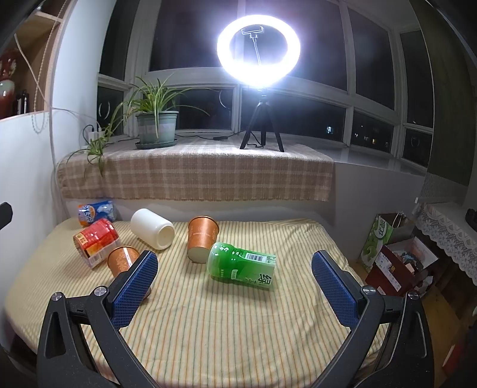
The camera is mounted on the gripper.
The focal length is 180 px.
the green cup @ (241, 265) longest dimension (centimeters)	11.1
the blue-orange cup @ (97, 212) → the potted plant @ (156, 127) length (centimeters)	29.4
